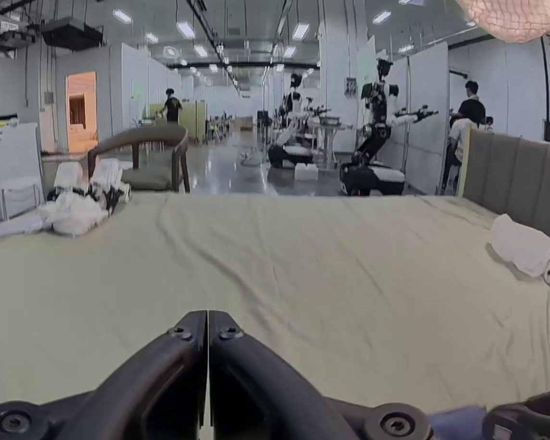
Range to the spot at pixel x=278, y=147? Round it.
I'd estimate 4.2 m.
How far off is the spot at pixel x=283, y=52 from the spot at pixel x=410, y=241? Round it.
7.7 m
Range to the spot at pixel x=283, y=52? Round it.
6.8 m or so.
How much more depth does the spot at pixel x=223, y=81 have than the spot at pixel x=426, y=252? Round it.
Roughly 6.4 m farther from the camera.
